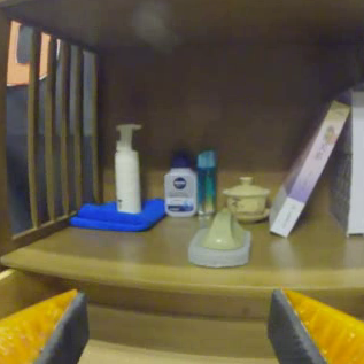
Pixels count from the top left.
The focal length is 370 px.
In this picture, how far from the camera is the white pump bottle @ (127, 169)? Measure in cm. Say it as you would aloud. Sixty-seven centimetres
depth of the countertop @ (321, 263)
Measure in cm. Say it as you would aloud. Forty-three centimetres
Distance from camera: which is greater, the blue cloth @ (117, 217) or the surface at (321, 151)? The blue cloth @ (117, 217)
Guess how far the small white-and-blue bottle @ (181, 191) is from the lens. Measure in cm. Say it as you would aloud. Seventy centimetres
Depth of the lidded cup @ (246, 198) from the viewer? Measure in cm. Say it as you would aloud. Sixty-three centimetres
